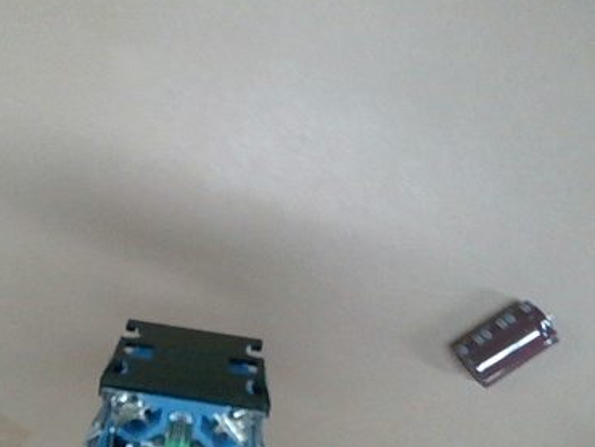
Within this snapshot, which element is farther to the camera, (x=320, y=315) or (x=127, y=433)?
(x=320, y=315)

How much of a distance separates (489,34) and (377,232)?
0.427ft

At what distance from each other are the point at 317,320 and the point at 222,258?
70 mm

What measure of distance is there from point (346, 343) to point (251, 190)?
111 mm

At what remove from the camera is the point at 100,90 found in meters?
0.365

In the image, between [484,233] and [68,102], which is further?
[484,233]

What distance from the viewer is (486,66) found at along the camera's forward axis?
0.382m

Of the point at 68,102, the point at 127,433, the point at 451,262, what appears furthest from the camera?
the point at 451,262

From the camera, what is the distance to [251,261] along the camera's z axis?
1.248ft

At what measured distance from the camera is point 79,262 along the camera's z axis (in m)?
0.372

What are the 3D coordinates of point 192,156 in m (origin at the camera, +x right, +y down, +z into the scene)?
(-0.064, -0.040, 0.373)

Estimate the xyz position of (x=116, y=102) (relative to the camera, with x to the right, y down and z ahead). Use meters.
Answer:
(-0.108, -0.072, 0.366)

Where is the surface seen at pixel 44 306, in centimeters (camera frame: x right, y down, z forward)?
(-15.9, 5.2, 37.2)

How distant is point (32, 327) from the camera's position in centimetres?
37.3

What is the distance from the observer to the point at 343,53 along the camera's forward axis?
0.375m

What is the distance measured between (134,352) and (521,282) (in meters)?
0.305

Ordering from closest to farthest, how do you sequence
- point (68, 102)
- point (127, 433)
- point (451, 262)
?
point (127, 433) < point (68, 102) < point (451, 262)

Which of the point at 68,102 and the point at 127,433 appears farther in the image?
the point at 68,102

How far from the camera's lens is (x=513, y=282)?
15.50 inches

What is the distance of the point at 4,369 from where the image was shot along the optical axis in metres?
0.374

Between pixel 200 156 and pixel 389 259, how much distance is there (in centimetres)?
13.1

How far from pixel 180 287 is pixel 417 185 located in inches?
6.11

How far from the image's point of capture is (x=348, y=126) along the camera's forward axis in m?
0.379
